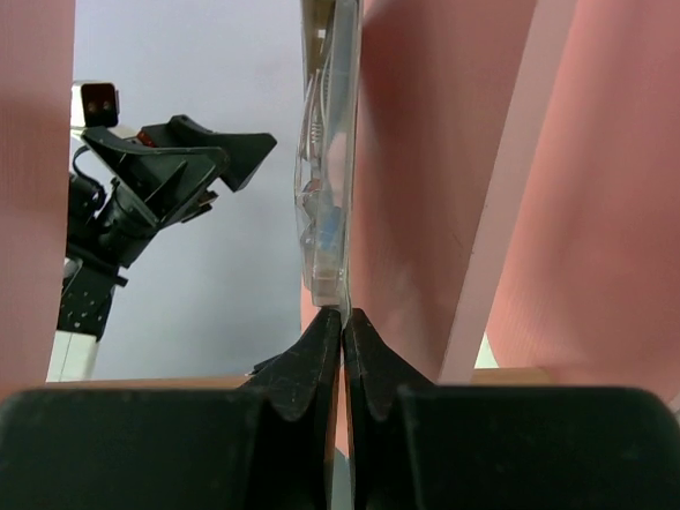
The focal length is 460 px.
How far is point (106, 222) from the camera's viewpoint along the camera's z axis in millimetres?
438

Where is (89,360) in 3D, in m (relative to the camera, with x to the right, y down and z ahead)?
(-0.267, 0.113, 0.485)

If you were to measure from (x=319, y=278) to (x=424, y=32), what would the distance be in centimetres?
12.6

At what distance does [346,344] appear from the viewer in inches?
4.15

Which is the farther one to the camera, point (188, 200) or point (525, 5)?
point (188, 200)

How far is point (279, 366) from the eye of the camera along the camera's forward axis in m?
0.090

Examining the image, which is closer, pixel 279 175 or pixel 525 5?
pixel 525 5

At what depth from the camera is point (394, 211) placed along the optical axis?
219mm

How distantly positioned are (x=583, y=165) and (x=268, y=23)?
1.952 feet

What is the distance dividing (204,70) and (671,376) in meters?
0.713

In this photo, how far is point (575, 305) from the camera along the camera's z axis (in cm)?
30.3

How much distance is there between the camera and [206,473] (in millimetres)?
30

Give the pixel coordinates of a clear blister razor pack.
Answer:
(327,145)

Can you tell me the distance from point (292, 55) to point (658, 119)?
617 mm

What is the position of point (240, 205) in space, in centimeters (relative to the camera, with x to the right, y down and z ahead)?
(-17.6, -8.7, 81.0)

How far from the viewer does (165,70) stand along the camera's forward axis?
2.289 ft

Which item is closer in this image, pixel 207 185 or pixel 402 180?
pixel 402 180

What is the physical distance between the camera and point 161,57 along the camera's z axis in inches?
27.11
